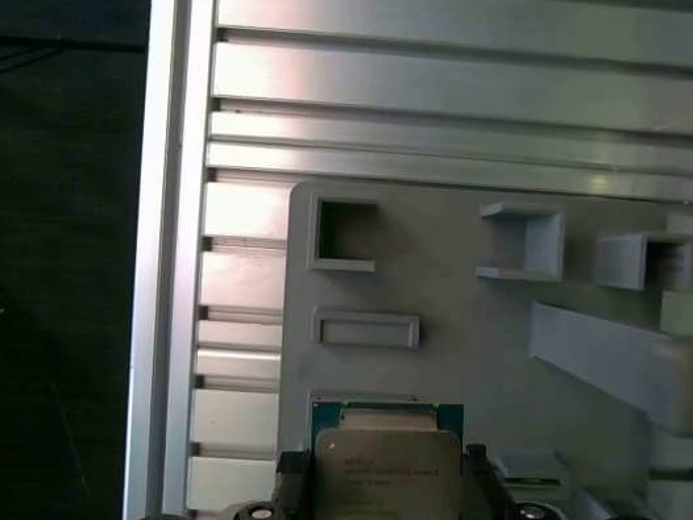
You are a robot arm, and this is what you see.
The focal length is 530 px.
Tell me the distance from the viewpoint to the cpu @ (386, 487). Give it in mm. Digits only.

150

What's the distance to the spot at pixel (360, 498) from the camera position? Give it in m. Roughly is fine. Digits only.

0.15

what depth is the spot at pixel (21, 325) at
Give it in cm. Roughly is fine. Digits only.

113

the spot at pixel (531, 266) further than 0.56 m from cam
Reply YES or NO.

NO

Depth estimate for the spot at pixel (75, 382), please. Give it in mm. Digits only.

1128

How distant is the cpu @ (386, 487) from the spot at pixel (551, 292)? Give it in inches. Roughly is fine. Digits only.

7

